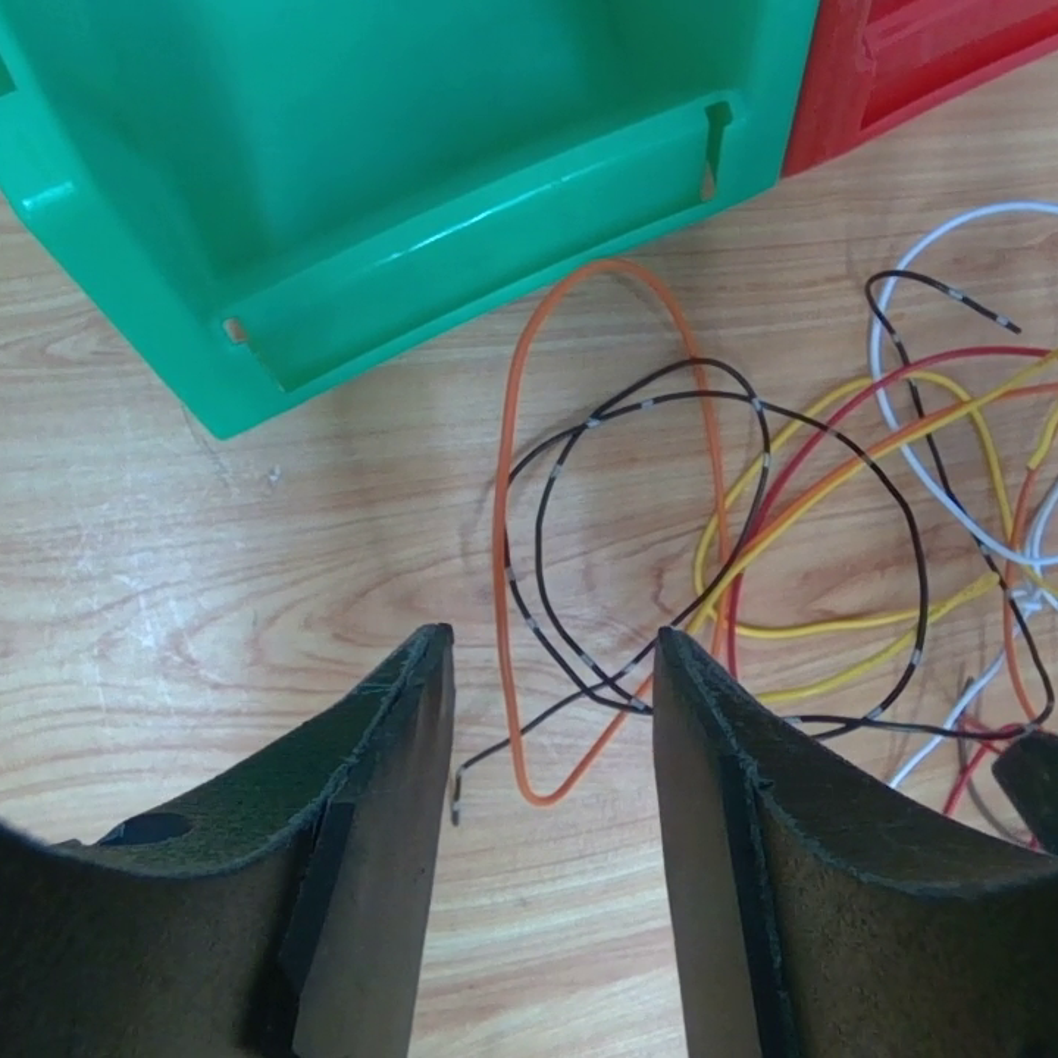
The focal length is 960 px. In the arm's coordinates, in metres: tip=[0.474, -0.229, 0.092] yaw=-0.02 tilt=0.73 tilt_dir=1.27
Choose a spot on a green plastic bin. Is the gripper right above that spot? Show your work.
Green plastic bin: at (304, 174)
Where the gripper would land: (473, 558)
Offset right in the image ≈ -0.036 m
Offset up in the image ≈ 0.082 m
Image right, in the arm's axes = (cos(yaw), sin(yaw)) = (cos(-0.02), sin(-0.02)) = (1.000, -0.020)
Image up, in the arm's axes = (-sin(yaw), cos(yaw)) = (0.020, 1.000)
Move = offset right · image right + offset up · image up = -0.036 · (1.000, -0.020) + 0.082 · (0.020, 1.000) = (-0.034, 0.083) m
Target = tip + move = (0.474, -0.229) + (-0.034, 0.083) = (0.440, -0.146) m
Distance to move = √((-0.034)² + 0.083²) = 0.090 m
Lined up (within 0.02 m)? 0.090 ≥ 0.02, so no
